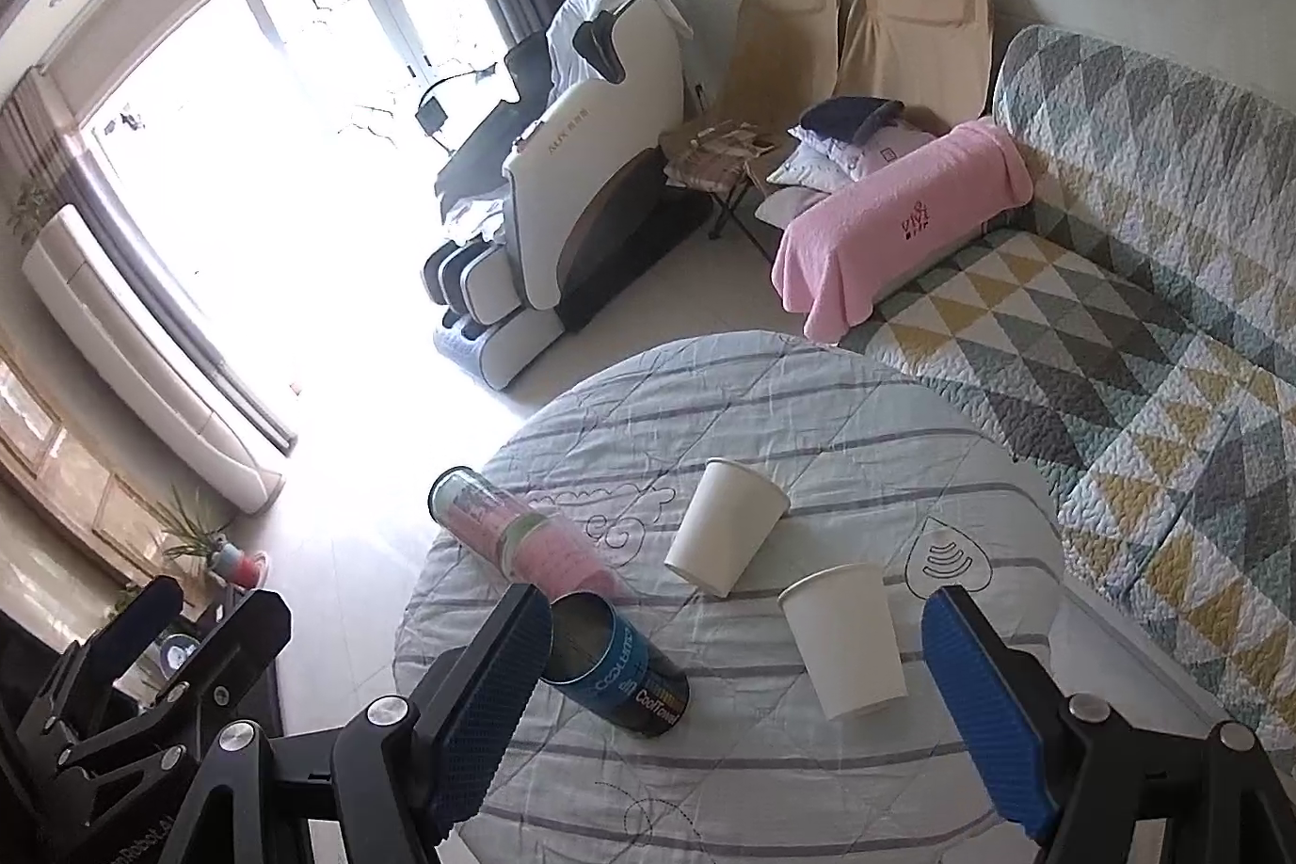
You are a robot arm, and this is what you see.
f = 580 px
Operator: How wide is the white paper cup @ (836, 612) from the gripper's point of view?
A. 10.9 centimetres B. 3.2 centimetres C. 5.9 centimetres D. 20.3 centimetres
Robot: C
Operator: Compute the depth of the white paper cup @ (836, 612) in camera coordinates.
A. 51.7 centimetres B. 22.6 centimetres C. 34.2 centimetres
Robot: C
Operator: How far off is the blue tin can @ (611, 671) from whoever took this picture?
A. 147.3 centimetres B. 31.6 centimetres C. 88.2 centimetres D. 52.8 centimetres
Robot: B
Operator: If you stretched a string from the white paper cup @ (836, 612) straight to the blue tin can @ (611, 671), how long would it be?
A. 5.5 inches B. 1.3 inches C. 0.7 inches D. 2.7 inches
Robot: A
